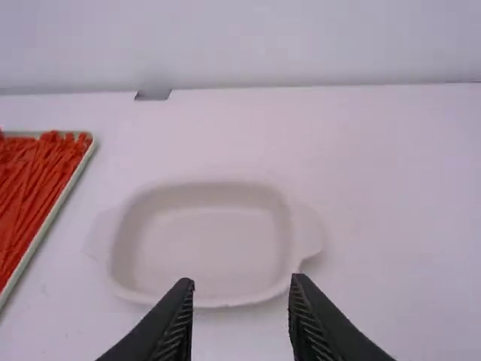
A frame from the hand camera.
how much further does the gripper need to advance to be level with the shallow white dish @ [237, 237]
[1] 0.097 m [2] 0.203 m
2
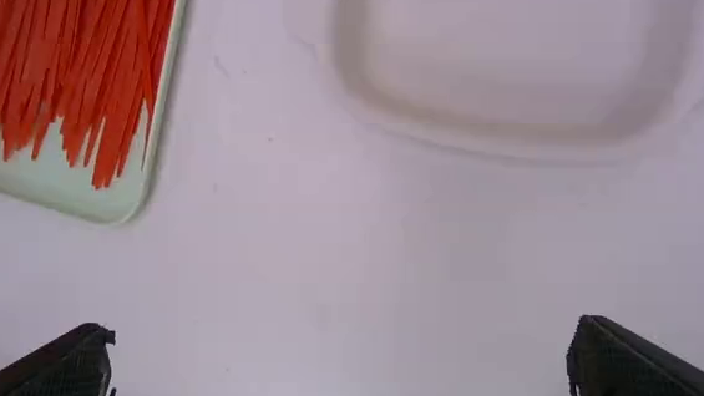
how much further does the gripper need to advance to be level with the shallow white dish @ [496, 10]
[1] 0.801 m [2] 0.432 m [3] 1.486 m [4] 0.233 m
4
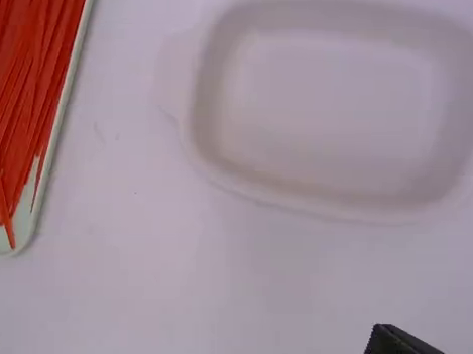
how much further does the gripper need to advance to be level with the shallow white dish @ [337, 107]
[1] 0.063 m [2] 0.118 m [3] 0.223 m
3
